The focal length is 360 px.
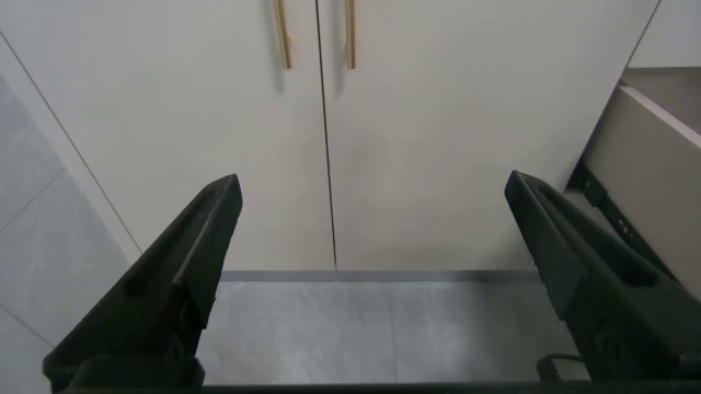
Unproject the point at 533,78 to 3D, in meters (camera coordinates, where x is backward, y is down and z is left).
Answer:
(-0.497, -0.175, -0.258)

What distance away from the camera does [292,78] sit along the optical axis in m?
0.498

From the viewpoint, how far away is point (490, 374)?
73.5cm

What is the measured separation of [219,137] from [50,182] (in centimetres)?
29.3

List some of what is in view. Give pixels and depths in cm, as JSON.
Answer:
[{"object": "cupboard doors", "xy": [333, 130], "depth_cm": 55.6}]

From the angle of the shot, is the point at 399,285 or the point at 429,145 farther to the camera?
the point at 399,285

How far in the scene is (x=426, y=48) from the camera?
0.470 metres

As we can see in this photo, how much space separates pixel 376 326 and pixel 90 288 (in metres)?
0.588

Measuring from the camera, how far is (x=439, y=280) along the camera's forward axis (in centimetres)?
91.6

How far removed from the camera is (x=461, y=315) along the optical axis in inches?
33.17

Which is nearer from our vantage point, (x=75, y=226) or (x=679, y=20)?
(x=679, y=20)

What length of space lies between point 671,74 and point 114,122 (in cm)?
88.6

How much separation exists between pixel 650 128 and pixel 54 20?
78.3 cm

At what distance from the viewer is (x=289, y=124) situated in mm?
549

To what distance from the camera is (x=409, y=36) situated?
18.08 inches

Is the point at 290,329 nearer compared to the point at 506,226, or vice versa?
the point at 506,226

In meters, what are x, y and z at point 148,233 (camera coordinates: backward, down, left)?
(-0.713, 0.060, 0.402)

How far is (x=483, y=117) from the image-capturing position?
0.538m
